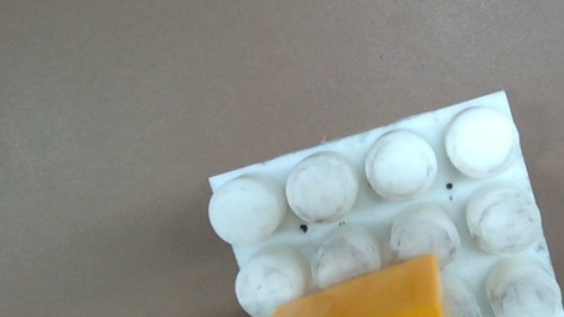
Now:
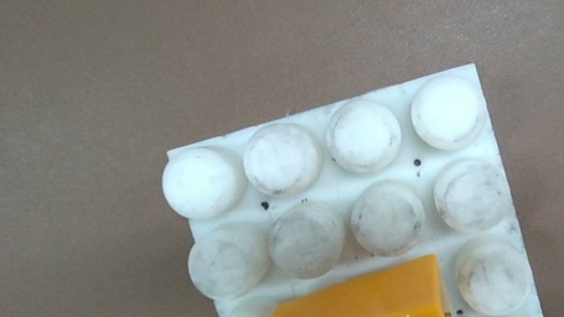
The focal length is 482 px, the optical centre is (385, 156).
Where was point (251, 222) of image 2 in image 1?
[291, 244]
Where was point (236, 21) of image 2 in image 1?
[270, 55]
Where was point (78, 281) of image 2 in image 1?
[130, 303]
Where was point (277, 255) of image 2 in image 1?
[320, 279]
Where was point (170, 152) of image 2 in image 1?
[213, 180]
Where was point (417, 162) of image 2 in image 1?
[449, 186]
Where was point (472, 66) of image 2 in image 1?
[502, 93]
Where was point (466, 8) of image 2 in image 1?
[492, 36]
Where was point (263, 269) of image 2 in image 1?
[307, 291]
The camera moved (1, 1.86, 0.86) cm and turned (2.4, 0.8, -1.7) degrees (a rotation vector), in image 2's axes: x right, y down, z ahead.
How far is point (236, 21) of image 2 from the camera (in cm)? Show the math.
In image 1: (270, 55)
Lens distortion: small
Corrected for the turn = (270, 55) rotated by (-2.4, -0.8, 1.7) degrees = (267, 72)
Disparity in y = 72 - 21 = 51 px
Pixels from centre = 72 - 156 = -84 px
Depth = (focal length · move down - pixels from centre · move ahead) / disparity = (482 · 1.86 - (-84) · 0.86) / 51 = (896.52 - (-72.24)) / 51 = 968.76 / 51 = 19.0 cm
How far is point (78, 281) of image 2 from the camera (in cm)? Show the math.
In image 1: (130, 303)
Lens distortion: small
Corrected for the turn = (130, 303) rotated by (-2.4, -0.8, 1.7) degrees = (113, 319)
Disparity in y = 319 - 281 = 38 px
Pixels from centre = 319 - 156 = 163 px
Depth = (focal length · move down - pixels from centre · move ahead) / disparity = (482 · 1.86 - 163 · 0.86) / 38 = (896.52 - 140.18) / 38 = 756.34 / 38 = 19.9 cm
